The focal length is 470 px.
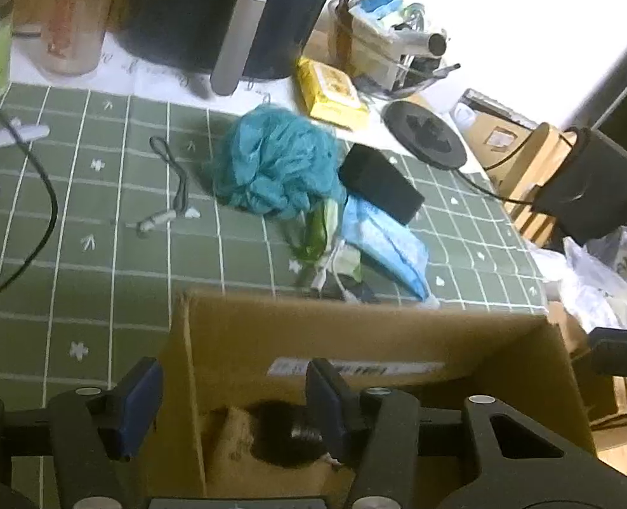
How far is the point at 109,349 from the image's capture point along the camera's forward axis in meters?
0.327

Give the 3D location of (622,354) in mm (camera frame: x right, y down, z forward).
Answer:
(173, 52, 215)

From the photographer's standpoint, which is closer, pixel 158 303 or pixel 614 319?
pixel 158 303

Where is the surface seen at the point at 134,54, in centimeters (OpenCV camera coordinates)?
(-22.7, -26.7, 55.0)

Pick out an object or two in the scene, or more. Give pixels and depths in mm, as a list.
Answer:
- teal bath pouf [271, 165]: 424 mm
- open cardboard box [365, 340]: 261 mm
- tan cloth [233, 440]: 308 mm
- shaker bottle [78, 9]: 393 mm

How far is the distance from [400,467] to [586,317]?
820 millimetres

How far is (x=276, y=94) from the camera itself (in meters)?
0.625

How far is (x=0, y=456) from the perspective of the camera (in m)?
0.066

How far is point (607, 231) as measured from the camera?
0.803m

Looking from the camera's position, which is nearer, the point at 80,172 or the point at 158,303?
the point at 158,303

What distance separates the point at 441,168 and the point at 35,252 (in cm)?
57.6

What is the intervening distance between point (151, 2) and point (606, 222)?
86.0 centimetres

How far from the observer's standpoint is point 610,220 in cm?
79.5

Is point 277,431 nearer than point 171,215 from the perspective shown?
Yes

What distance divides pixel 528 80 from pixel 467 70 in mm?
198

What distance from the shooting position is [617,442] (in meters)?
0.678

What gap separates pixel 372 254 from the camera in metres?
0.480

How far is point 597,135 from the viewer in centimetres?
73.7
